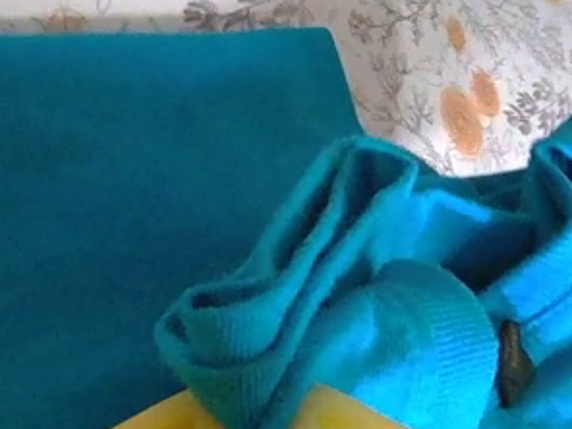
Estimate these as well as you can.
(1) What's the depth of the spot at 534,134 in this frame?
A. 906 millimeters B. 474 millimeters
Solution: B
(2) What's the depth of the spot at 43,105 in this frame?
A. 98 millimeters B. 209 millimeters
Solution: B
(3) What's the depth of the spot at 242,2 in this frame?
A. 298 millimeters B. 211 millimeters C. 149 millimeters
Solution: A
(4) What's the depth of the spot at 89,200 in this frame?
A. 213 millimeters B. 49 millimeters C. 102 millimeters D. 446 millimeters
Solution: A
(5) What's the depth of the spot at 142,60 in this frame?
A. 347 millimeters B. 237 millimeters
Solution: B
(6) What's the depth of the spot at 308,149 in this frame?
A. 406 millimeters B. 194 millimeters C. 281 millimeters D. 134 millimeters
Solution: C
